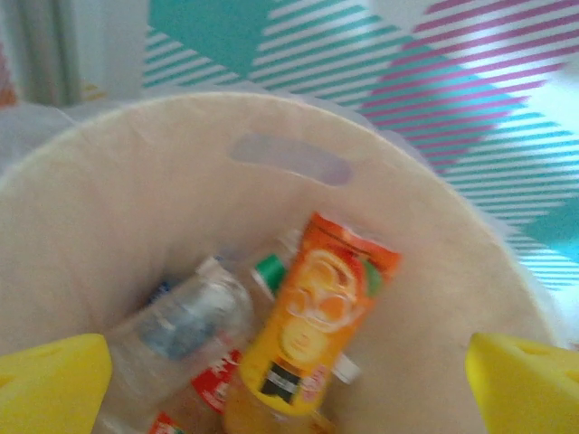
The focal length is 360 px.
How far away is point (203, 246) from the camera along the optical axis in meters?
0.269

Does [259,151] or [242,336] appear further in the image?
[242,336]

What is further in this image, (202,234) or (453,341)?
(202,234)

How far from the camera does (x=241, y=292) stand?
0.268m

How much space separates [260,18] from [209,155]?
0.111 metres

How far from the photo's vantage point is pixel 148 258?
240 millimetres

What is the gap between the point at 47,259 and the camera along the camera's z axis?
5.78 inches

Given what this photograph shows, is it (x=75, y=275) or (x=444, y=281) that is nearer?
(x=75, y=275)

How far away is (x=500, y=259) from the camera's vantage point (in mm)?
200

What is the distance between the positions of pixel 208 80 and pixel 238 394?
243mm

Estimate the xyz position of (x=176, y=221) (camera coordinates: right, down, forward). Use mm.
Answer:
(-70, 2, 232)

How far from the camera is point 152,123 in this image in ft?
0.554

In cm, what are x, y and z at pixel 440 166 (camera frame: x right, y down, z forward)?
(12.5, -4.1, 28.4)

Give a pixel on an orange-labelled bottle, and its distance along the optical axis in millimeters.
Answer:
(317,316), 216 millimeters

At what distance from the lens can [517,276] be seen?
7.65 inches

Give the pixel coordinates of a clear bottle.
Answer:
(181, 321)

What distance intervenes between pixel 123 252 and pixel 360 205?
0.500ft

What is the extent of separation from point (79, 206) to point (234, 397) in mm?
170

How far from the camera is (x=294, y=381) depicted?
22.3cm
